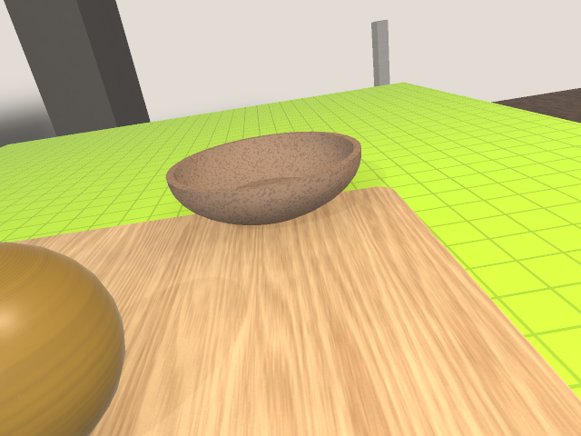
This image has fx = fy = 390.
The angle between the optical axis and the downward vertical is 66°.
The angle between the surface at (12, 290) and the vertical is 54°.
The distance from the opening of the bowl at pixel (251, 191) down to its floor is 30 millimeters.
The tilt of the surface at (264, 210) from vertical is 29°.
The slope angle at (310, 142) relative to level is 78°.
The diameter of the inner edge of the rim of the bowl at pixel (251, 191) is 121 millimeters.
